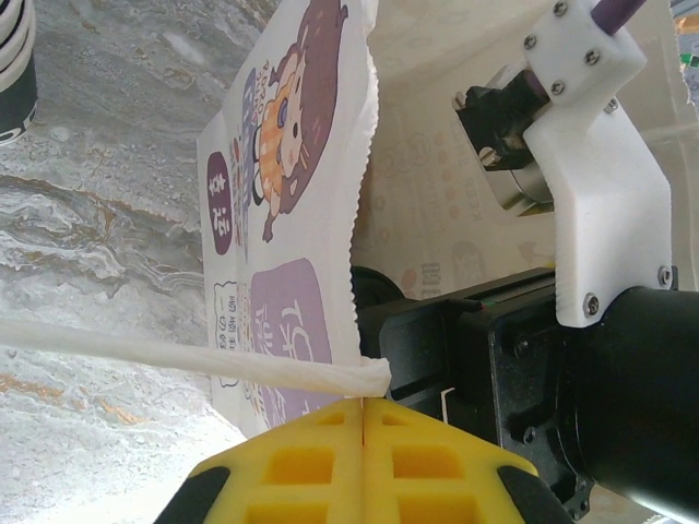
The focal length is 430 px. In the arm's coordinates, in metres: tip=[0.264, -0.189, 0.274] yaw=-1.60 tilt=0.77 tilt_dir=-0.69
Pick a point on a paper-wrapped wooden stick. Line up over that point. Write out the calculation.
Paper-wrapped wooden stick: at (367, 379)
Spot straight below the gripper: (180, 352)
Error right in the picture ≈ 0.002 m
Error up in the picture ≈ 0.009 m (measured in the arm's xy plane; from this camera angle, the point appears below the landing spot)
Picture right, in the arm's axes = (cos(yaw), sin(yaw)) = (cos(-1.60), sin(-1.60)) = (-0.029, -1.000)
Picture up, in the arm's axes = (-sin(yaw), cos(yaw)) = (1.000, -0.029)
Move = error right × picture right + error up × picture up = 0.002 × (-0.029, -1.000) + 0.009 × (1.000, -0.029) = (0.009, -0.002) m
Goal = tip + move = (0.264, -0.189) + (0.009, -0.002) = (0.273, -0.191) m
Length of the move = √(0.009² + (-0.002)²) = 0.009 m
Lined up before the move (within 0.02 m)? 0.009 < 0.02, so yes
